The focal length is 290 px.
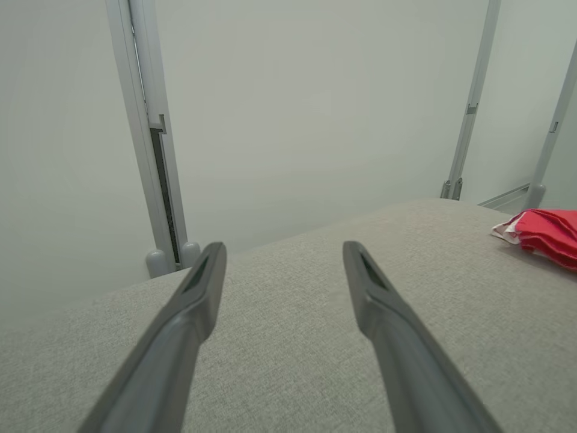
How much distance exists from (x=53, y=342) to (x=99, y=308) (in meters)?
0.047

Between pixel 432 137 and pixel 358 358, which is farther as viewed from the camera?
pixel 432 137

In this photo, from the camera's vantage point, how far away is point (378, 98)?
2.550 ft

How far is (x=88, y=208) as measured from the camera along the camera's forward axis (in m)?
0.514

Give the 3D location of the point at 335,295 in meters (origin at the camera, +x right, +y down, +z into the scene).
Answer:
(0.043, 0.073, 0.268)

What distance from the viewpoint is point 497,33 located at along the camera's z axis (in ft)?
3.024

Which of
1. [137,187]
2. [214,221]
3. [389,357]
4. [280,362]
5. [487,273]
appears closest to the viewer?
[389,357]

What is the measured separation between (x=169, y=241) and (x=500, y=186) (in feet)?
4.680

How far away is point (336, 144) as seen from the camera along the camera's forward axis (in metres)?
0.759

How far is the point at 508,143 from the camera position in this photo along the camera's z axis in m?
1.214

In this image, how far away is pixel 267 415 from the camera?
0.543ft

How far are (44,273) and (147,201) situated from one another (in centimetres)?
21.7

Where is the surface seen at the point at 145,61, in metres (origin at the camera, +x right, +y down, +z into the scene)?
(-0.235, -0.255, 0.489)

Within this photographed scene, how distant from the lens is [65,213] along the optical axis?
497 mm

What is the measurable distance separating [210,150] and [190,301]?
0.556 m

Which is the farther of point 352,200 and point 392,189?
point 392,189

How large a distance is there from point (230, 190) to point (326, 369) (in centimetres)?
50.5

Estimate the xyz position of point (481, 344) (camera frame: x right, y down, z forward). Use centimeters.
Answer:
(14.5, 9.6, 21.3)

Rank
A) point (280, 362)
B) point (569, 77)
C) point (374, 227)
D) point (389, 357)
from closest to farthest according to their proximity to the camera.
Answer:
point (389, 357) → point (280, 362) → point (374, 227) → point (569, 77)

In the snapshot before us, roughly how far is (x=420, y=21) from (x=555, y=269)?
0.713m

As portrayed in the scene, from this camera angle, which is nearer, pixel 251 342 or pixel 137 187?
pixel 251 342

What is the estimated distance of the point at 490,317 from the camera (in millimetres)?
239

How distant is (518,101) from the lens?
1140 mm
